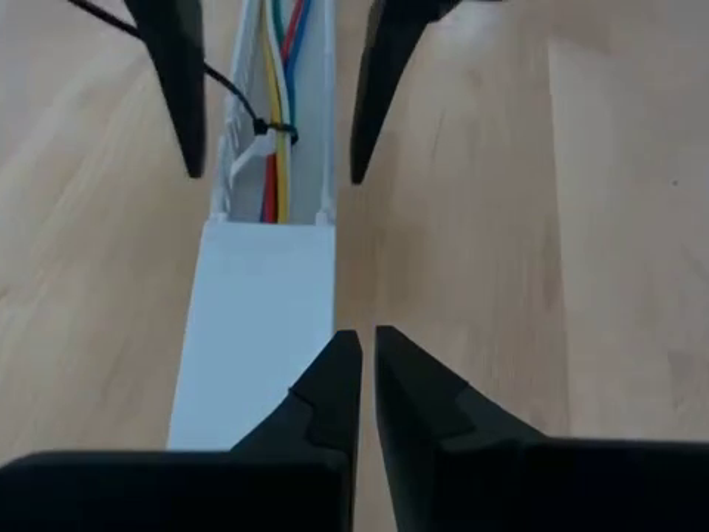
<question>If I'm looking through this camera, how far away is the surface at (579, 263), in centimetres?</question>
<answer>Somewhere near 24.4 centimetres.</answer>
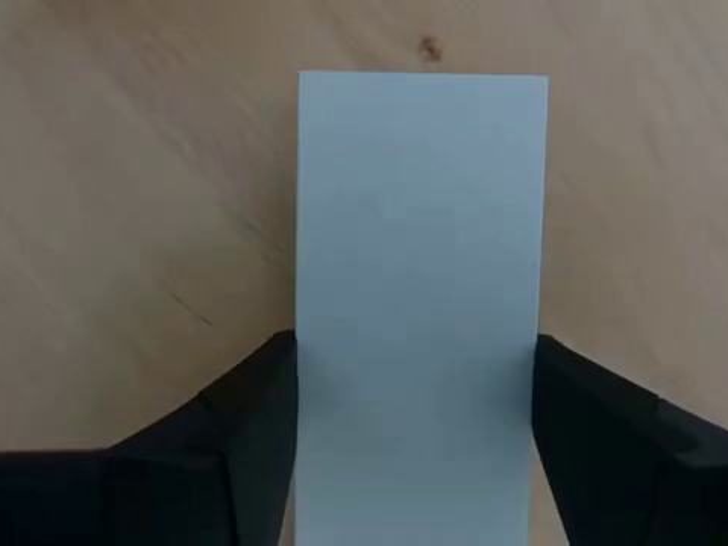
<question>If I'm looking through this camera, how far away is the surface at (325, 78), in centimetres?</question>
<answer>Somewhere near 9.6 centimetres.</answer>
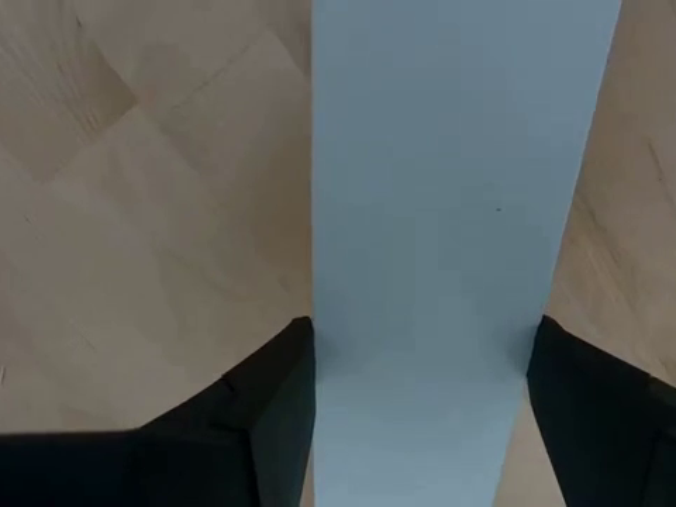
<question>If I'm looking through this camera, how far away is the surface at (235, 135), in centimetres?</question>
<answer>Somewhere near 13.3 centimetres.</answer>
